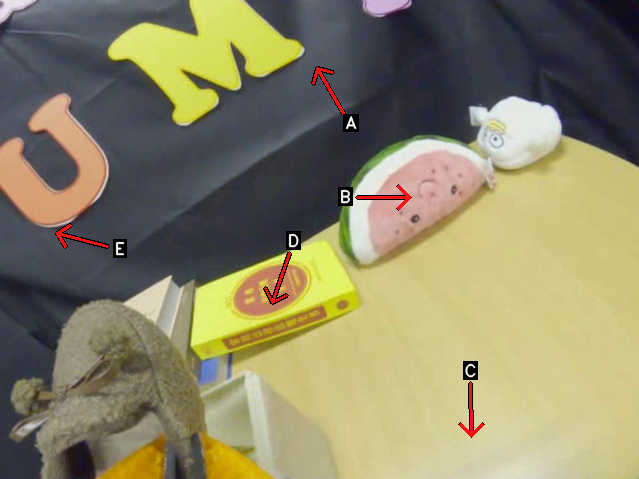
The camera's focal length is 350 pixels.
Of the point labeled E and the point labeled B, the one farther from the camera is the point labeled E.
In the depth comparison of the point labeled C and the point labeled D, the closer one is the point labeled C.
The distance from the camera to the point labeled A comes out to 74 centimeters.
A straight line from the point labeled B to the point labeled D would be 29 centimeters long.
